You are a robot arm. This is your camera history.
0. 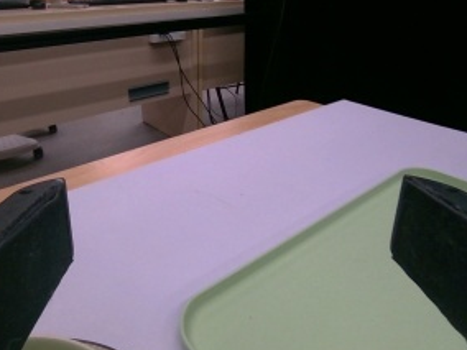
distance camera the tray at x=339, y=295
293 mm
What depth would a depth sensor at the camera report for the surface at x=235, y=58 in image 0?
1773 mm
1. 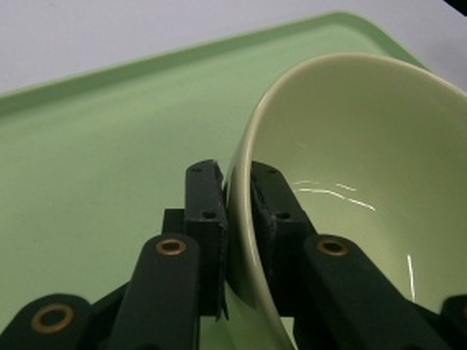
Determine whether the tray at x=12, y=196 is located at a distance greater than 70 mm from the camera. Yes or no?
Yes
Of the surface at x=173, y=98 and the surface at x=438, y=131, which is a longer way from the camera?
The surface at x=173, y=98
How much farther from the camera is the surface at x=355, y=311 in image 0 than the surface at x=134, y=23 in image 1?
52 mm
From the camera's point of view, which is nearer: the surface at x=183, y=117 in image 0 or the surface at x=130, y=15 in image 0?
The surface at x=130, y=15 in image 0
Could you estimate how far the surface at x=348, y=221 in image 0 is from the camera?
380 mm
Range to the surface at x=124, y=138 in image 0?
1942 mm
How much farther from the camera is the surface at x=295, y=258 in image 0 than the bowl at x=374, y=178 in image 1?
149 mm
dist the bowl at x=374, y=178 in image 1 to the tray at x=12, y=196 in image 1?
162 mm
